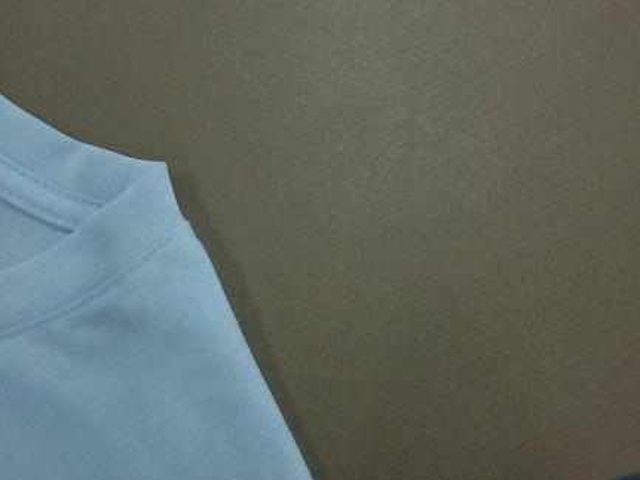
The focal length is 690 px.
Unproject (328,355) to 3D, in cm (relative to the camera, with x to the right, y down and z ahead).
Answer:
(0.2, 2.9, 17.3)

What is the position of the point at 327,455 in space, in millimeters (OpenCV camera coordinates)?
(2, 51, 166)

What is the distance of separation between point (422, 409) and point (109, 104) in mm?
120

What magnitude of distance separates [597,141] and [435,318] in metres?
0.068

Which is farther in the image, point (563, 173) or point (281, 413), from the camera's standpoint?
point (563, 173)

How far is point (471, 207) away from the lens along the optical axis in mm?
187

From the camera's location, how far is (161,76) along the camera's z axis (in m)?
0.199

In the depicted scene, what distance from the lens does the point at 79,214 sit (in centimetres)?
18.4

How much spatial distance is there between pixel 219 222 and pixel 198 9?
0.230ft

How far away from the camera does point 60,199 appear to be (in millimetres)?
185

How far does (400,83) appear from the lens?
19.9 cm

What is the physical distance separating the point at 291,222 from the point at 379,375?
0.150 ft

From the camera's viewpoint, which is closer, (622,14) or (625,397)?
(625,397)

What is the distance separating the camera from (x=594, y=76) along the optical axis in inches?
7.89

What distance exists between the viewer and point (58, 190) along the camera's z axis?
18.6cm

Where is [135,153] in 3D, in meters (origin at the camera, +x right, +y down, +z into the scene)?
(-0.052, -0.024, 0.190)

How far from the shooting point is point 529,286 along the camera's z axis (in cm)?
18.0

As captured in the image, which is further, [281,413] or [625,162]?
[625,162]

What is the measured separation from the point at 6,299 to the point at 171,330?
0.045m

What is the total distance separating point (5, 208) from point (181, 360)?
66 millimetres

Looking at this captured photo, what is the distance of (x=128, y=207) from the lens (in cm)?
18.1
